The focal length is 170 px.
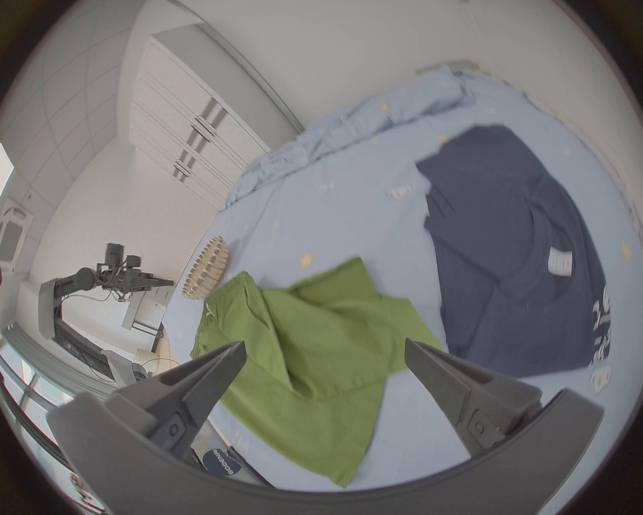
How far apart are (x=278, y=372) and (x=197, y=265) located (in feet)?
2.261

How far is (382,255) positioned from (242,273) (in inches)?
12.48

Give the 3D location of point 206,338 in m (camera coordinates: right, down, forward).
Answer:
(-0.301, 0.213, 0.385)

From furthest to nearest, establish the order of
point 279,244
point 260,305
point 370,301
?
point 279,244 > point 260,305 > point 370,301

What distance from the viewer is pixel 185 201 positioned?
2.196 m

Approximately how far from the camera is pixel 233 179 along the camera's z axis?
5.416 feet

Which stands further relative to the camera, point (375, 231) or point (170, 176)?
point (170, 176)

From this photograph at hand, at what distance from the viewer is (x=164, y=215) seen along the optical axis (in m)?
2.273

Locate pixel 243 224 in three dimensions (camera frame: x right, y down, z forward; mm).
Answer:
(-340, -147, 727)

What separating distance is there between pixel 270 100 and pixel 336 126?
1.254 m

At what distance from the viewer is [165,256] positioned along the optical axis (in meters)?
2.582

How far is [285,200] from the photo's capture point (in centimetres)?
59.9

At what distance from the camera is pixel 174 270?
275.1 centimetres

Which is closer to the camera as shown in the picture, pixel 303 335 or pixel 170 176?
pixel 303 335

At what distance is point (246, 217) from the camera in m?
0.760

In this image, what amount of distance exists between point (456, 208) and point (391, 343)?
0.734 feet

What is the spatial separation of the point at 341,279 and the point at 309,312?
0.071 m

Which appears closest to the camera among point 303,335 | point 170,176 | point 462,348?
point 462,348

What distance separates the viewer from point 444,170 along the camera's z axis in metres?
0.263

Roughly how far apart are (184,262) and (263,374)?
3.655 metres

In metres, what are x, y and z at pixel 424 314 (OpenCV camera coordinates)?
(0.132, 0.071, 0.192)

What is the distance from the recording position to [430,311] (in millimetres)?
189
